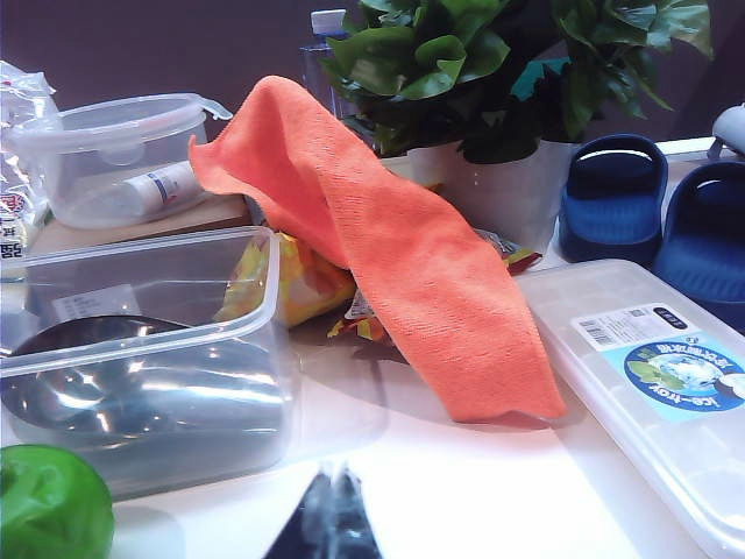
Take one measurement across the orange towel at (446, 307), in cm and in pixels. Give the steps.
True size ≈ 31.0 cm
Edge pixels: (238, 113), (560, 413)
Size in the image = √((560 - 238)² + (413 - 113)²) = 440 px
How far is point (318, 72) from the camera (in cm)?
48.1
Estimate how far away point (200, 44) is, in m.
0.607
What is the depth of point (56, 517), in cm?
22.1
